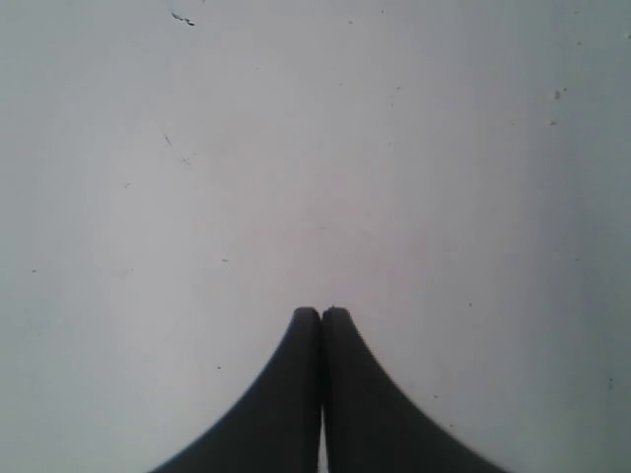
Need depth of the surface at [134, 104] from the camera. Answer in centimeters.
28.3 centimeters
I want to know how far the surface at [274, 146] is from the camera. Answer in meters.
0.284 meters
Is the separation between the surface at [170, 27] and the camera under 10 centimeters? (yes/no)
No
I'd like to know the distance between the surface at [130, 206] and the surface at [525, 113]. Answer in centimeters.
23.6 centimeters
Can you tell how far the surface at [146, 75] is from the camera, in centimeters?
28.4 centimeters
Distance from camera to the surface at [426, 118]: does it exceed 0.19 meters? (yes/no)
Yes
